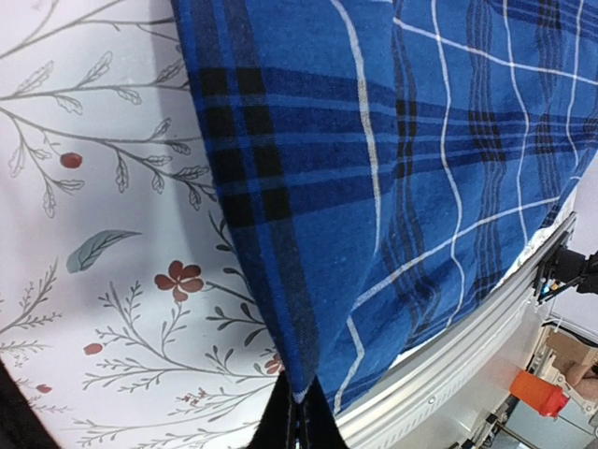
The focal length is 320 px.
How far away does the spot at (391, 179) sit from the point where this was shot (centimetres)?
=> 13.4 centimetres, roughly.
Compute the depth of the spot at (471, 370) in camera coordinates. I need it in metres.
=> About 0.353 metres.
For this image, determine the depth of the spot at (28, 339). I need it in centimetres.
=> Maybe 9.2 centimetres.
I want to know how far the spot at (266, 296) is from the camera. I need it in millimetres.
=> The depth is 108 millimetres.
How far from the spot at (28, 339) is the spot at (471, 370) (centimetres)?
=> 46.1 centimetres
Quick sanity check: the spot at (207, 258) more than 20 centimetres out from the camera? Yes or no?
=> no
